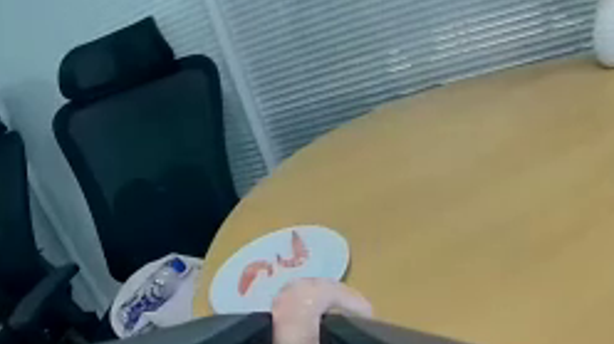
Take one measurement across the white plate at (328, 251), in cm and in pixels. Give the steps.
Real size ≈ 15.1 cm
Edge pixels: (210, 298), (342, 239)
Size in pixels = √((342 − 210)² + (298 − 239)²) = 145 px
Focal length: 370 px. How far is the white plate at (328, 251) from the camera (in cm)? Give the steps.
Distance from the camera = focal length × real size / size in pixels = 370 × 15.1 / 145 = 38.5 cm
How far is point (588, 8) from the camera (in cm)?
74.9
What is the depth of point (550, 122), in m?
0.49
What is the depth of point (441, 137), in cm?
58.1
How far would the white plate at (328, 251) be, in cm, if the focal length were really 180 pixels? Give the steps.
Distance from the camera = focal length × real size / size in pixels = 180 × 15.1 / 145 = 18.7 cm
